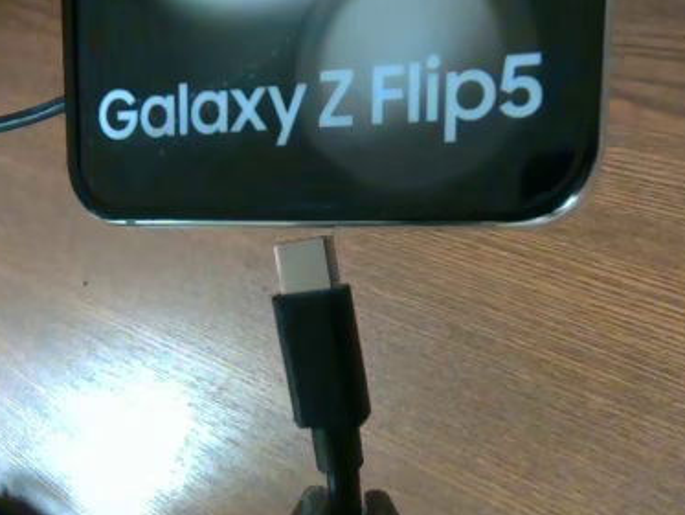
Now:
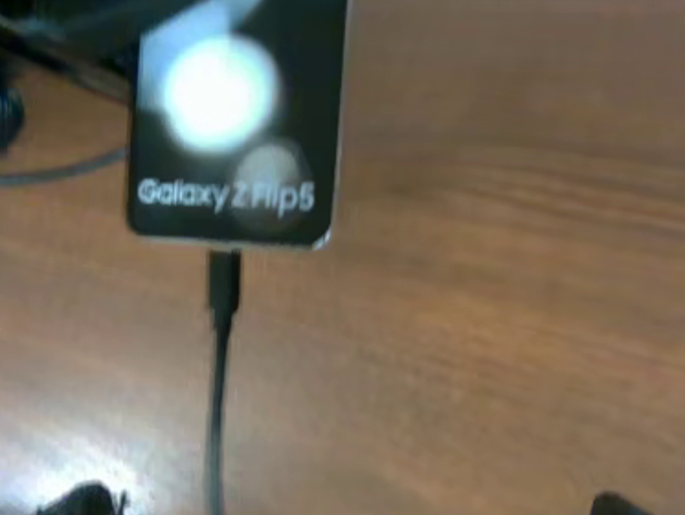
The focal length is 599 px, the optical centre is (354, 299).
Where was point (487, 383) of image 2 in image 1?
[645, 390]
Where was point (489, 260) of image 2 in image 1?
[654, 205]
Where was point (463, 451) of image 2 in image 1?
[606, 483]
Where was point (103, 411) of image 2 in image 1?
[125, 378]
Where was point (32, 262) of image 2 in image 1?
[28, 182]
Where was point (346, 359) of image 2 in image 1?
[434, 338]
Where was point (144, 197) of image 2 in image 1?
moved
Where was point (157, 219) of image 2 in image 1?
moved
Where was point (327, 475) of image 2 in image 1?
[411, 492]
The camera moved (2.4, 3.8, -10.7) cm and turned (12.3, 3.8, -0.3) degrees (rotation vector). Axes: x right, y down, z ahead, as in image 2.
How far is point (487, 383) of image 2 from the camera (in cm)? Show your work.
Match in image 1: (645, 390)
Lens distortion: small
Without the rotation = (645, 390) rotated by (-12.3, -3.8, 0.3) degrees = (611, 525)
Parallax in y = 525 - 383 = 142 px
Pixels from centre = 525 - 299 = 226 px
Depth = (focal length × move down - pixels from centre × move ahead) / parallax = (599 × 3.8 - 226 × (-10.7)) / 142 = (2276.2 - (-2418.2)) / 142 = 4694.4 / 142 = 33.1 cm
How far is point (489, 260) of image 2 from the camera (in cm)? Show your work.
Match in image 1: (654, 205)
Lens distortion: small
Without the rotation = (654, 205) rotated by (-12.3, -3.8, 0.3) degrees = (603, 337)
Parallax in x = 603 - 489 = 114 px
Pixels from centre = 603 - 354 = 249 px
Depth = (focal length × move right - pixels from centre × move ahead) / parallax = (599 × 2.4 - 249 × (-10.7)) / 114 = (1437.6 - (-2664.3)) / 114 = 4101.9 / 114 = 36.0 cm
